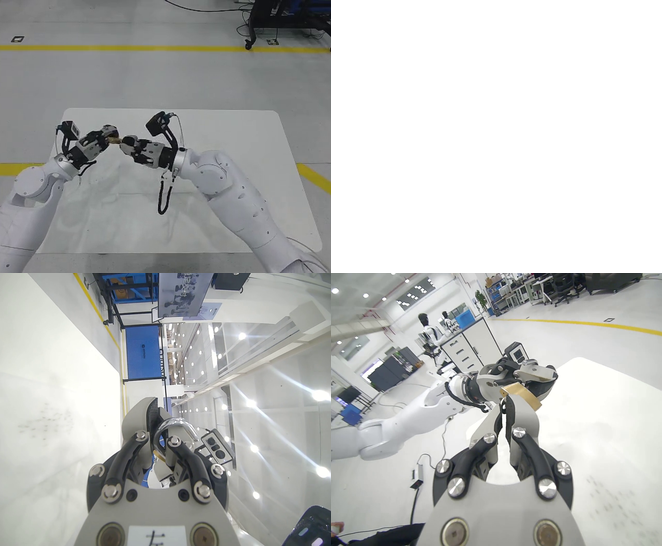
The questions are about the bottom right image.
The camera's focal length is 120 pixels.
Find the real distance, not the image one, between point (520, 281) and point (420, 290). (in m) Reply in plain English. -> distance from point (520, 281) to point (420, 290) is roughly 4.147 metres
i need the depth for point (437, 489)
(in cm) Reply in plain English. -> Measured from the camera, point (437, 489) is 6.2 centimetres away.
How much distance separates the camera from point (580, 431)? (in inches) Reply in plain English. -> The distance from the camera to point (580, 431) is 12.7 inches.
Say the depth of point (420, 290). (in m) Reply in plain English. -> Along the camera's viewing axis, point (420, 290) is 4.682 metres out.
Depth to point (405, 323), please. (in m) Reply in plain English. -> Measured from the camera, point (405, 323) is 4.950 metres away.
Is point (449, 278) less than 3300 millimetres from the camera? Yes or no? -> no
